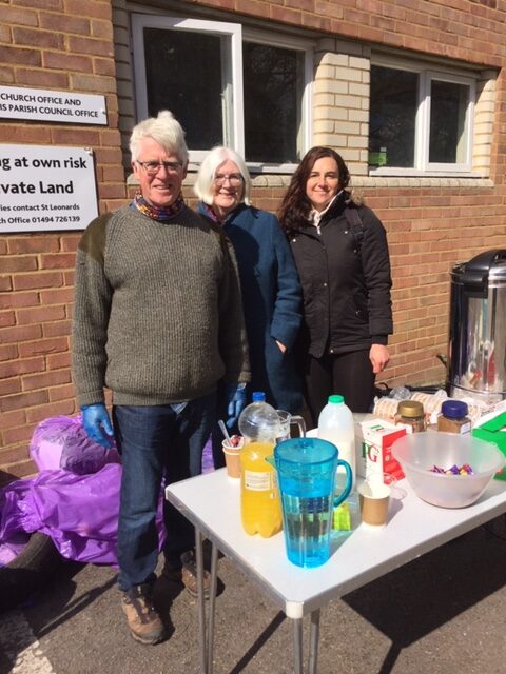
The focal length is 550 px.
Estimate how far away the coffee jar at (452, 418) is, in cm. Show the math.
Edge pixels: (453, 399), (453, 433)
Actual size ≈ 12.2 cm
Size in the image = 433 - 399 = 34 px
Depth = focal length · actual size / size in the image = 550 · 12.2 / 34 = 197.4 cm
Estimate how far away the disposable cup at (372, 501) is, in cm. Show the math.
Edge pixels: (374, 481), (374, 527)
Actual size ≈ 13.0 cm
Size in the image = 527 - 481 = 46 px
Depth = focal length · actual size / size in the image = 550 · 13.0 / 46 = 155.4 cm
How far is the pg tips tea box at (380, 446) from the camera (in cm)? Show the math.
Edge pixels: (384, 419), (384, 483)
Actual size ≈ 21.2 cm
Size in the image = 483 - 419 = 64 px
Depth = focal length · actual size / size in the image = 550 · 21.2 / 64 = 182.2 cm
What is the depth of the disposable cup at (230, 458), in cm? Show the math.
Edge pixels: (232, 444), (231, 478)
Actual size ≈ 11.8 cm
Size in the image = √((232 - 231)² + (478 - 444)²) = 34 px
Depth = focal length · actual size / size in the image = 550 · 11.8 / 34 = 190.9 cm
